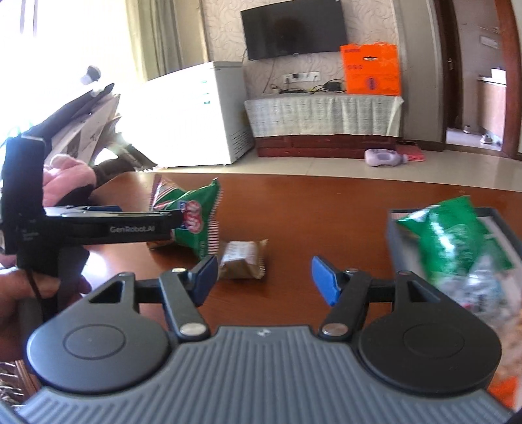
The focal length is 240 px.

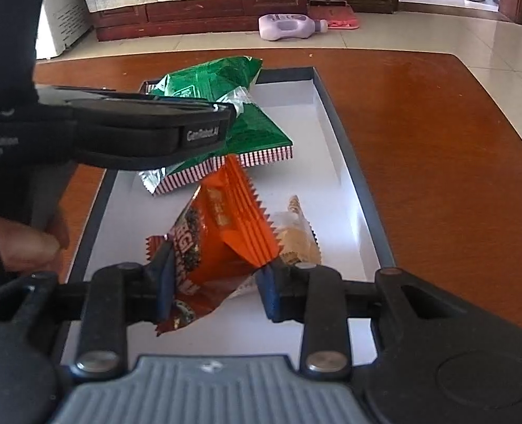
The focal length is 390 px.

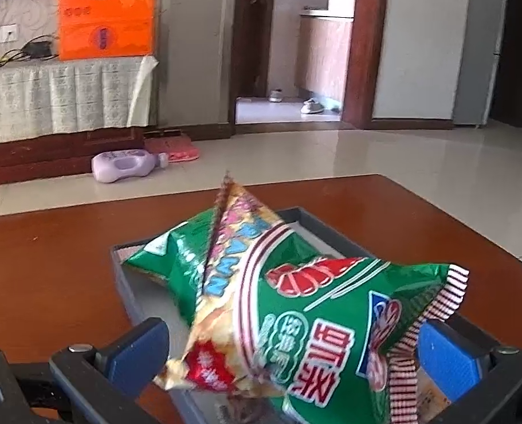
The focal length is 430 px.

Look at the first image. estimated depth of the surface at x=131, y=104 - 1.9m
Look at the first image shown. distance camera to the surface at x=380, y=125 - 1.6m
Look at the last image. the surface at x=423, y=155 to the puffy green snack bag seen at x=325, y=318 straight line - 2.4m
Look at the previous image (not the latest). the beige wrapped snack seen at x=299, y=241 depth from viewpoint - 0.2m
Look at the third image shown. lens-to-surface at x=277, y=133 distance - 2.6m
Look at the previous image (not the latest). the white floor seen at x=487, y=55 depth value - 1.6m
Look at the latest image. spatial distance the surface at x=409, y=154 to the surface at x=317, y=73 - 1.4m
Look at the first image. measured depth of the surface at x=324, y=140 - 1.8m
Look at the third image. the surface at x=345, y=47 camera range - 3.1m
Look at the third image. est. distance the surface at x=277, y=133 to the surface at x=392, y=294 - 2.4m
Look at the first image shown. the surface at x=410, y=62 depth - 1.5m
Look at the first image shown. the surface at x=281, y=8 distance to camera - 1.6m
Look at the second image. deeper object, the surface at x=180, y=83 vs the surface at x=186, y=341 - The surface at x=180, y=83
